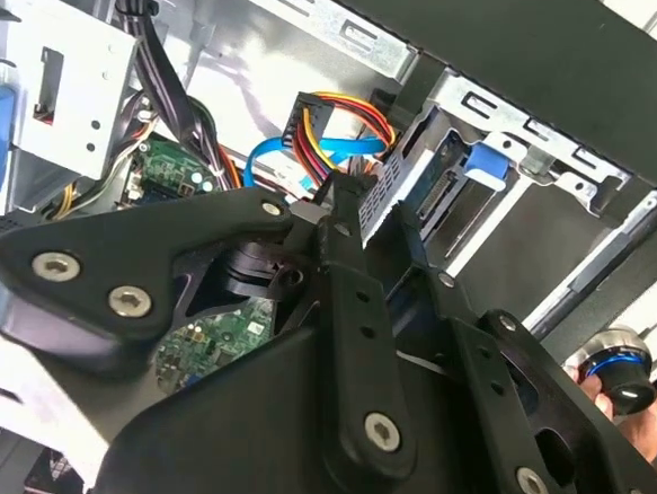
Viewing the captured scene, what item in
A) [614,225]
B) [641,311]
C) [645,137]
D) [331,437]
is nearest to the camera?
[331,437]

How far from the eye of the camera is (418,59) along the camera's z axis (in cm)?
14.4

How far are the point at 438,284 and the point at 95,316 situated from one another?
0.085m

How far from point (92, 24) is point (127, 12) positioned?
2.5cm

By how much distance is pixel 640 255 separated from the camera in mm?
173

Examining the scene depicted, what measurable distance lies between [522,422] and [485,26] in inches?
4.48

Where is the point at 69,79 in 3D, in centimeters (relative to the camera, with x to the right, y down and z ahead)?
(-9.4, -6.1, 16.2)

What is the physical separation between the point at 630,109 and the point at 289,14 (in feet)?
0.381

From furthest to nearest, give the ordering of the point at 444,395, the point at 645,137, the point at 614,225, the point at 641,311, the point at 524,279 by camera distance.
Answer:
1. the point at 641,311
2. the point at 524,279
3. the point at 614,225
4. the point at 645,137
5. the point at 444,395

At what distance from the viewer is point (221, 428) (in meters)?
0.061

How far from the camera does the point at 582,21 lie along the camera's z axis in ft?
0.429

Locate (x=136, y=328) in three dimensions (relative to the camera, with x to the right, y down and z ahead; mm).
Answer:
(-27, 12, 64)

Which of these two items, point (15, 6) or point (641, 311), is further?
point (641, 311)

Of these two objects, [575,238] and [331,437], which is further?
[575,238]

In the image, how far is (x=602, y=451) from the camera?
0.085m

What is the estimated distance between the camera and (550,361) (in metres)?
0.108

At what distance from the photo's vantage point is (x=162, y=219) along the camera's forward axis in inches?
3.44

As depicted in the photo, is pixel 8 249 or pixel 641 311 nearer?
pixel 8 249

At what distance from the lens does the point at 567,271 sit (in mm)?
196

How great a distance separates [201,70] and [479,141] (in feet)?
0.730

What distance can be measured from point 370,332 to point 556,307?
0.148m

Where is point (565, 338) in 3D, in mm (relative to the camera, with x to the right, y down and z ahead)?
(106, 41, 198)

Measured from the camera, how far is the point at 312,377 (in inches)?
2.96
